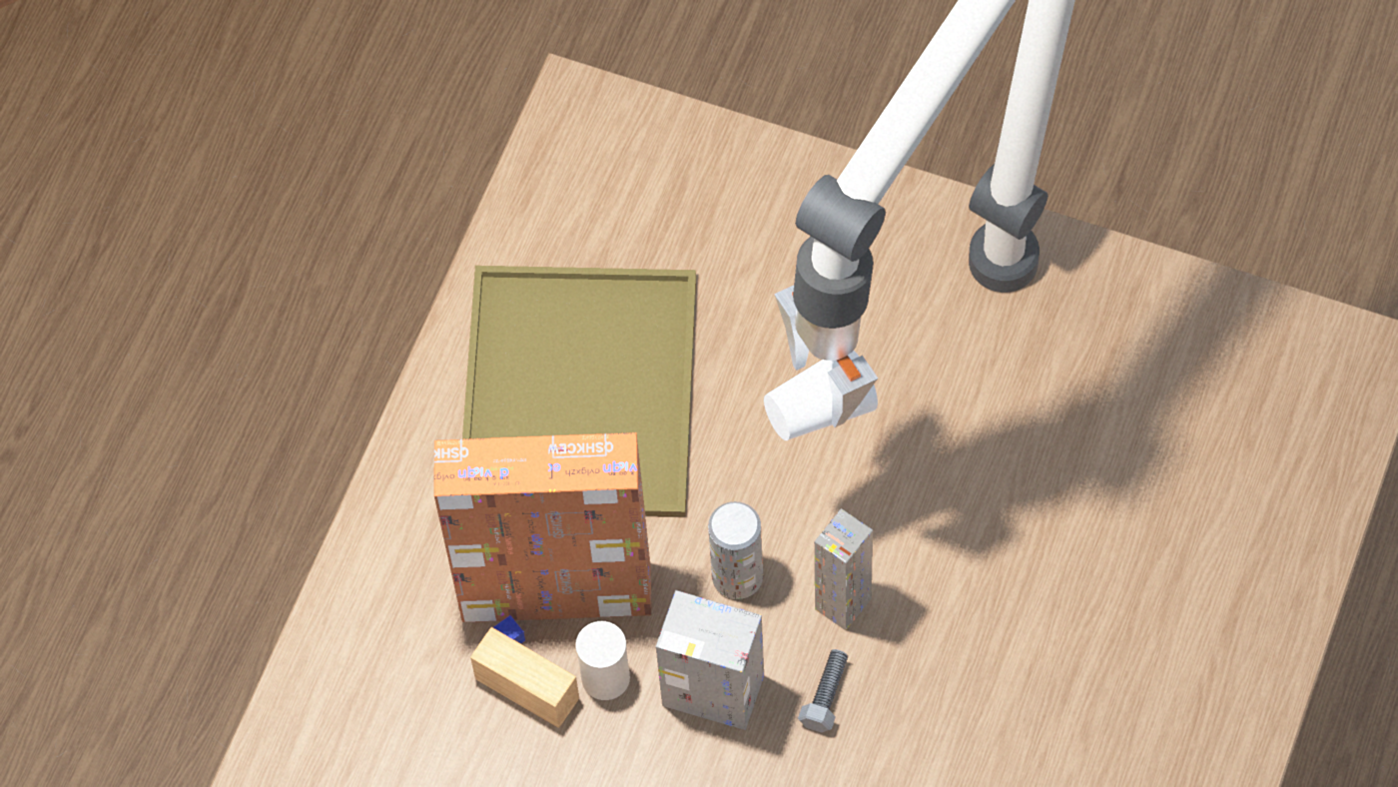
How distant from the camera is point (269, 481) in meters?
4.883

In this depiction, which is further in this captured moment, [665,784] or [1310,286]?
[1310,286]

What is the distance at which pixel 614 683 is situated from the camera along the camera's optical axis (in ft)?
12.810

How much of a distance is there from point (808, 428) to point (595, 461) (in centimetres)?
22.1

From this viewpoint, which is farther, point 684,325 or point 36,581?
point 36,581

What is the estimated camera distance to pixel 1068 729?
3909mm

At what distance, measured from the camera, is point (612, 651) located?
12.682 feet

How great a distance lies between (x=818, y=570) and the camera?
3878 millimetres

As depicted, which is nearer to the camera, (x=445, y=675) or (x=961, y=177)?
(x=445, y=675)

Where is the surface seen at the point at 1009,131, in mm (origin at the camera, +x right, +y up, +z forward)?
(312, 264, 3903)

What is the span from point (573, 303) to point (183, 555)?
0.920 m

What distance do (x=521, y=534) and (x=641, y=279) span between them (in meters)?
0.455

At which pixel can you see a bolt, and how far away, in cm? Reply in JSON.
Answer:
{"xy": [825, 694], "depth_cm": 391.0}

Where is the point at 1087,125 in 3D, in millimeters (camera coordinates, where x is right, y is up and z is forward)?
(510, 351, 5073)

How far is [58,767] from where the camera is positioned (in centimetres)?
472.2

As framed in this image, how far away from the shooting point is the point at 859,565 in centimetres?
385.8

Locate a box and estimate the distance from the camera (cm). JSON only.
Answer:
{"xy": [710, 659], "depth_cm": 378.4}

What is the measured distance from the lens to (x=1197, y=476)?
13.214 ft

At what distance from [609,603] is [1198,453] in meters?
0.637
